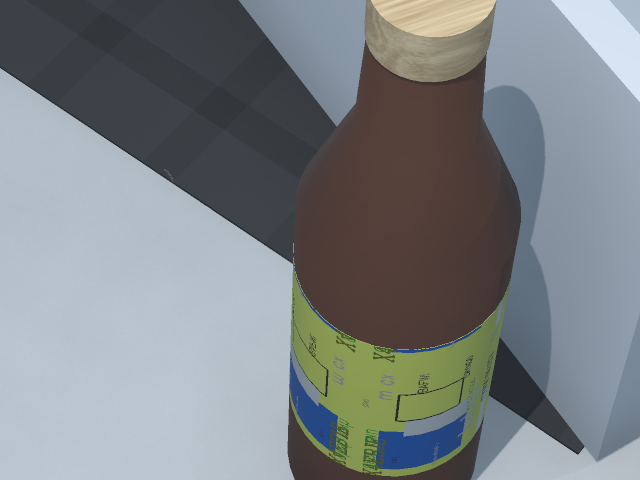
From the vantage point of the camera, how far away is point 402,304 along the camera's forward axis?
0.571m

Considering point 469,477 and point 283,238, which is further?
point 283,238

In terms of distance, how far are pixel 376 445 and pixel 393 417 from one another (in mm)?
18

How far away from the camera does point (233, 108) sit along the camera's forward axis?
0.772m

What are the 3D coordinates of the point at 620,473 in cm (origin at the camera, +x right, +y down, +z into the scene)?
(9.5, 7.4, 70.1)

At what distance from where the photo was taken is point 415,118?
0.528m

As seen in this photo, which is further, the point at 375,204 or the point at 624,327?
the point at 624,327

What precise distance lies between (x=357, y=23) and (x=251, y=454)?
141mm

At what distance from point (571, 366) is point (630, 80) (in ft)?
0.456

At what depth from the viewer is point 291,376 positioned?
65.3 cm

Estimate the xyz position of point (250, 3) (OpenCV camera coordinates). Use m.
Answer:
(-0.025, -0.084, 0.788)

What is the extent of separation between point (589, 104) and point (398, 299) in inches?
3.00

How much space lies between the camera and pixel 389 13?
0.504m

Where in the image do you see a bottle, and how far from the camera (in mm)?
(402, 257), 562 mm

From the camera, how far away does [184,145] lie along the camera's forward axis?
2.502 ft

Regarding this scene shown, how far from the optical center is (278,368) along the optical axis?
71.8 cm

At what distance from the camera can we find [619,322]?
639 millimetres
